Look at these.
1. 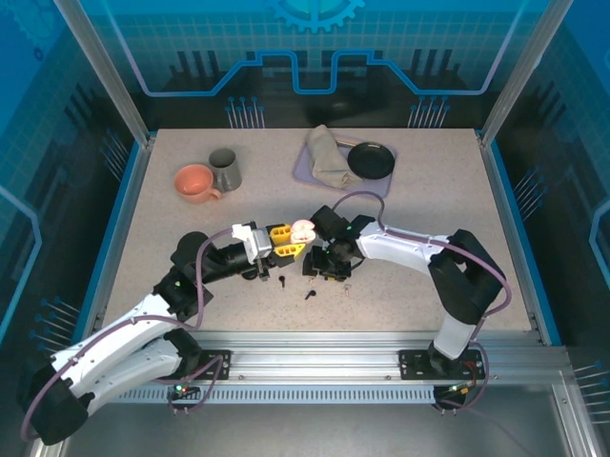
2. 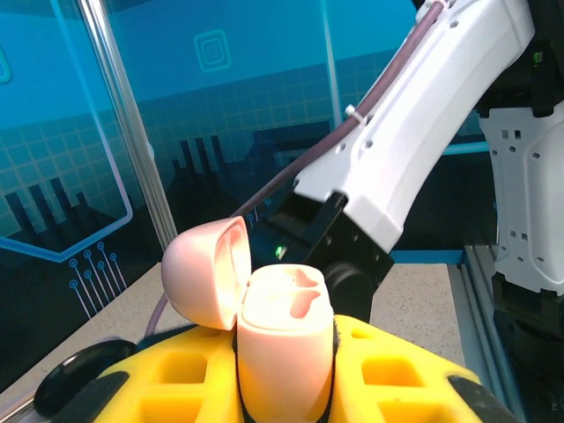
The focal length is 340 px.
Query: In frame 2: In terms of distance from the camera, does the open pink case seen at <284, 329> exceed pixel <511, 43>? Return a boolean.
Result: false
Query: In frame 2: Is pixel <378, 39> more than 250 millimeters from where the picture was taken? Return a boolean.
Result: true
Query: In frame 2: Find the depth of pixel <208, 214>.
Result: It's roughly 890 millimeters from the lens.
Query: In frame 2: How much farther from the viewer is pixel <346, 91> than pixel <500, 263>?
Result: Just about 295 millimeters.
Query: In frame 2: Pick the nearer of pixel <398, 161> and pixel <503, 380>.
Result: That's pixel <398, 161>.
